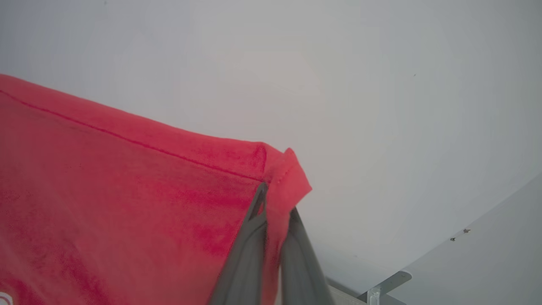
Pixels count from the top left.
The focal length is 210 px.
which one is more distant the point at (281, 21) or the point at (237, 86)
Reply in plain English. Between the point at (281, 21) and the point at (237, 86), the object deeper in the scene is the point at (237, 86).
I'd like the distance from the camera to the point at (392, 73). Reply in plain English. The point at (392, 73) appears at a camera distance of 0.301 metres.
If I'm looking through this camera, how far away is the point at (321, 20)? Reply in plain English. The image puts the point at (321, 20) at a depth of 0.298 metres.
